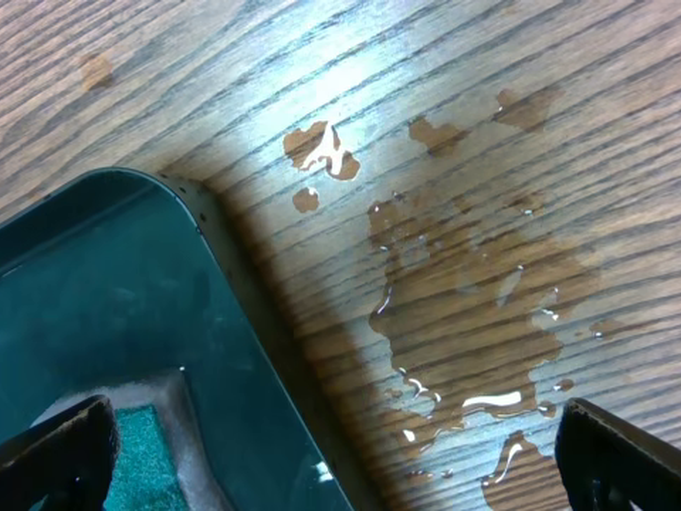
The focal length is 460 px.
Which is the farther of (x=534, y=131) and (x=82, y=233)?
(x=82, y=233)

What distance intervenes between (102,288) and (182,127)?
0.07 meters

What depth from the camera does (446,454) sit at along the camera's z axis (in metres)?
0.19

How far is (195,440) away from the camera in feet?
0.62

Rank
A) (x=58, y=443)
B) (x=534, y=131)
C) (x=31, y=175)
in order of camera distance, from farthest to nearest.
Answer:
(x=31, y=175), (x=534, y=131), (x=58, y=443)

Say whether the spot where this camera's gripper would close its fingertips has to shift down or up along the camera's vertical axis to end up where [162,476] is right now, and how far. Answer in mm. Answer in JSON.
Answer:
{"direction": "down", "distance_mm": 50}

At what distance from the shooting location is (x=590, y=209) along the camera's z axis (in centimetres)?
15.7

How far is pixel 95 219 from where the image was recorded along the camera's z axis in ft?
0.57

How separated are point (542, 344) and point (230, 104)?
14.3 centimetres

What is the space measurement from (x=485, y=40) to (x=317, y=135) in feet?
0.21

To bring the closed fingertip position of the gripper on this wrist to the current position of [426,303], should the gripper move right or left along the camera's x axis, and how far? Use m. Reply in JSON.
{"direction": "right", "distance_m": 0.033}

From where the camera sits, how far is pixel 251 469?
197 millimetres

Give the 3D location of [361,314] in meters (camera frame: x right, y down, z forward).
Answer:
(0.008, 0.022, 0.176)

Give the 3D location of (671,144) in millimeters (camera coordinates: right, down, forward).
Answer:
(108, -36, 150)

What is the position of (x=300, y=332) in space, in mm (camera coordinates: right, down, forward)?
(-16, 30, 180)

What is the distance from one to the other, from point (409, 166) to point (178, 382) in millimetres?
124

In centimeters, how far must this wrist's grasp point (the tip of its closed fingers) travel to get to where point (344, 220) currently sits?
8.7

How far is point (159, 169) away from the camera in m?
0.17

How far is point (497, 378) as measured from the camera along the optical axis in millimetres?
177

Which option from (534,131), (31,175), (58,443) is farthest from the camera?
(31,175)

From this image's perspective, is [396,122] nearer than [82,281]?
Yes

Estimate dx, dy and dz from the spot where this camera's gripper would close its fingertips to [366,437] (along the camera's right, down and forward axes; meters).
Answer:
(0.012, 0.041, 0.095)

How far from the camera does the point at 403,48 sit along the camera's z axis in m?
0.15

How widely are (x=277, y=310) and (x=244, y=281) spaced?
29 millimetres

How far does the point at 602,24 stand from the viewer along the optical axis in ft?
0.47

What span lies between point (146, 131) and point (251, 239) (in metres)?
0.06

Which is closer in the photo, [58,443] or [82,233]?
[58,443]
